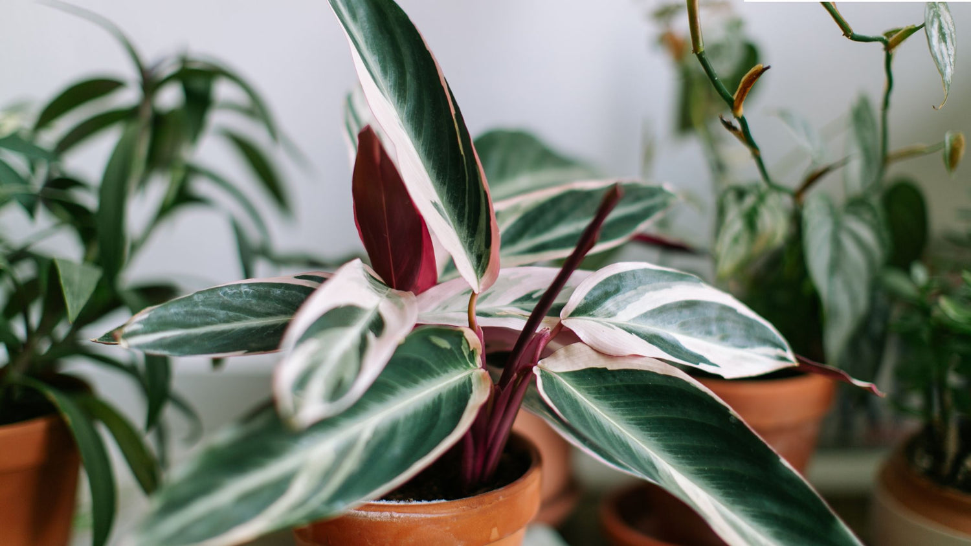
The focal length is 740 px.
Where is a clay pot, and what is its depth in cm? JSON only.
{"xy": [781, 410], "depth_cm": 58.8}
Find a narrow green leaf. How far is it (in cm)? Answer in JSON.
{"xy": [125, 441], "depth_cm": 52.3}
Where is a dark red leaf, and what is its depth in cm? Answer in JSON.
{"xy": [390, 220], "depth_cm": 41.5}
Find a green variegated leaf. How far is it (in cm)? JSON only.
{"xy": [673, 321], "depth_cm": 41.6}
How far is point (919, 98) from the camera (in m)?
0.77
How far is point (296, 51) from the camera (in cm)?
79.5
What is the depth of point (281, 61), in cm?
79.8
